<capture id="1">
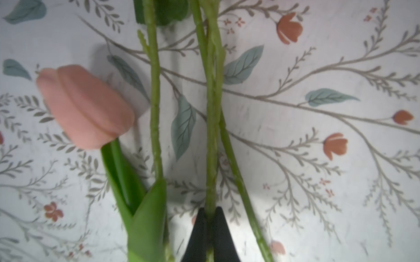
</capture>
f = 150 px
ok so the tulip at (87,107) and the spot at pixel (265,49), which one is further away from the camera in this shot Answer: the spot at pixel (265,49)
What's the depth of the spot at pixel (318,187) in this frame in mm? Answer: approximately 98 millimetres
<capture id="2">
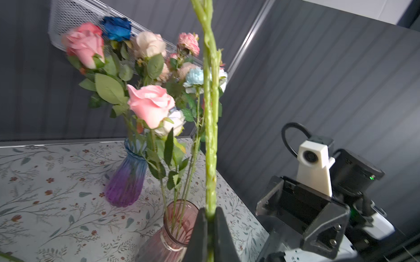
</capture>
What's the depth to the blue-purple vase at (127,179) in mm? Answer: approximately 447 millimetres
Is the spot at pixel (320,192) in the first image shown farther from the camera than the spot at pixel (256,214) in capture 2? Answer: no
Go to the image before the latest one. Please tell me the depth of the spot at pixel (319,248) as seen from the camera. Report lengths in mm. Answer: approximately 102 millimetres
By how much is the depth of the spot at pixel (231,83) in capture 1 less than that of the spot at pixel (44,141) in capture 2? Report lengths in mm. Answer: 427 millimetres
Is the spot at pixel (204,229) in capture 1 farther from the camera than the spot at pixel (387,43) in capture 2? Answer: no
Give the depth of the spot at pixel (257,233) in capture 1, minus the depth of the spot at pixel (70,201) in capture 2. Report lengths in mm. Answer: -331 millimetres
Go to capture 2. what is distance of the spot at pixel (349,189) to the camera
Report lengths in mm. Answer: approximately 264 millimetres
